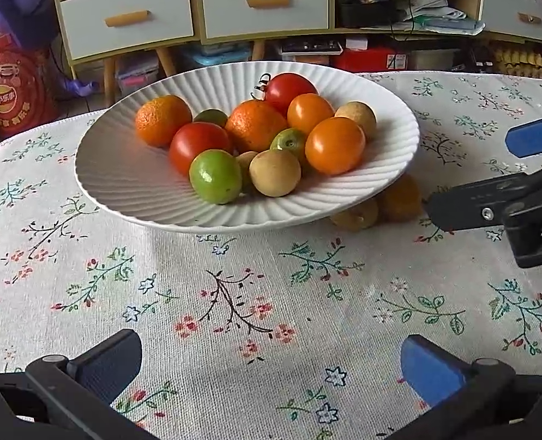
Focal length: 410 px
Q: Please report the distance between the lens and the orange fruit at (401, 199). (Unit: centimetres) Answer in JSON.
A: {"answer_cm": 21.6}
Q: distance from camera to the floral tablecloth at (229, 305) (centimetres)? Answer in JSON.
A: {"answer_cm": 18.5}
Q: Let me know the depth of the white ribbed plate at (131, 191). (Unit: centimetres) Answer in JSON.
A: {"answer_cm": 20.9}
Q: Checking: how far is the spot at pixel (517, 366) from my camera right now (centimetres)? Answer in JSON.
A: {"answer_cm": 14.7}
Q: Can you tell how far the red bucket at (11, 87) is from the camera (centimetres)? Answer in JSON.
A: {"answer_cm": 100.9}
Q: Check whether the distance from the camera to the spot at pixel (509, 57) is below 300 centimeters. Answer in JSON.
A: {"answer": true}
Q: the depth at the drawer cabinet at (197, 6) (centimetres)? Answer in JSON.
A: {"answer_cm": 98.3}
